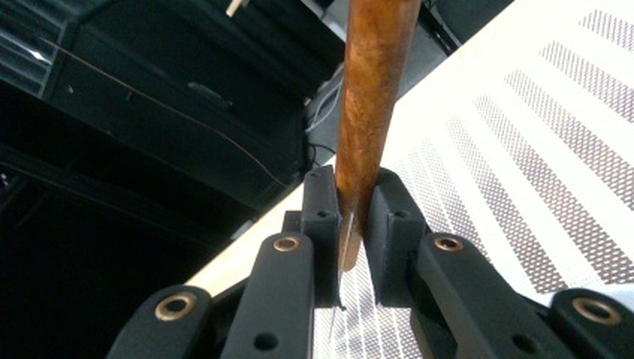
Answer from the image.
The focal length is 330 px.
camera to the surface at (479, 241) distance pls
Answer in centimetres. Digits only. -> 16.8
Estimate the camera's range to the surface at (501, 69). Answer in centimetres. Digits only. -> 21.3
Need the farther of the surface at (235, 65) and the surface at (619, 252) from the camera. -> surface at (235, 65)
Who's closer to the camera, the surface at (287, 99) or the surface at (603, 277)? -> surface at (603, 277)
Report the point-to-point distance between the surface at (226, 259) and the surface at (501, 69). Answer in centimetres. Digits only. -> 36.1
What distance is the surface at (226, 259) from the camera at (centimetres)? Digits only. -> 41.9
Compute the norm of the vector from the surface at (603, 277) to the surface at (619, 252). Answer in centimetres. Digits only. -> 1.1
